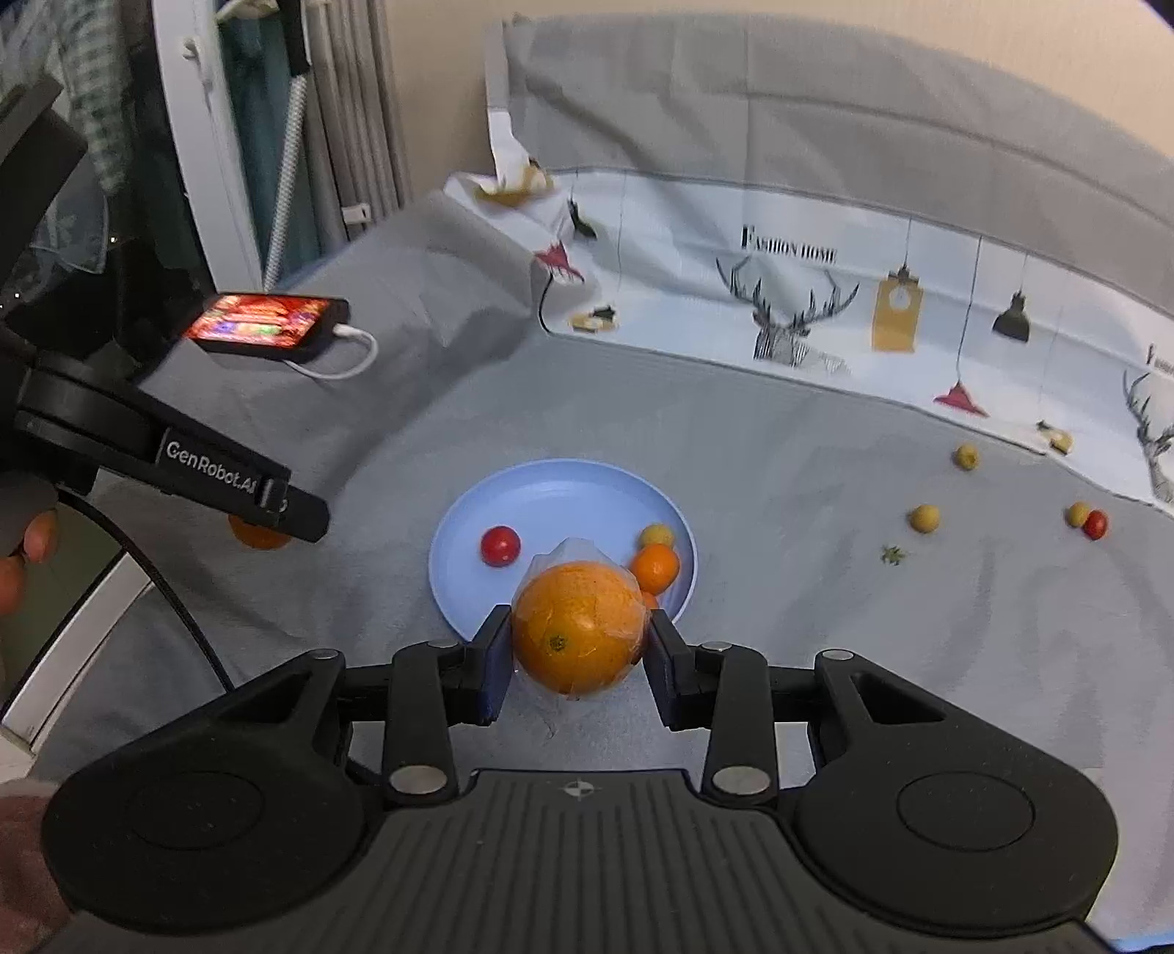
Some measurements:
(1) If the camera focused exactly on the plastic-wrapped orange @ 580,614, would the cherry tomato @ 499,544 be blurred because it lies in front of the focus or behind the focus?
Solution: behind the focus
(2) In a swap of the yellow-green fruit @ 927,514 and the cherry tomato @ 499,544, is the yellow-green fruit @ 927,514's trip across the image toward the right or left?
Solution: left
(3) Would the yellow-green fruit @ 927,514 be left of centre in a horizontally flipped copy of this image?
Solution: yes
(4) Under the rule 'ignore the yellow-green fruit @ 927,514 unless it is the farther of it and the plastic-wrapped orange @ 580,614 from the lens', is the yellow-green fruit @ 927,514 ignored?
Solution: no
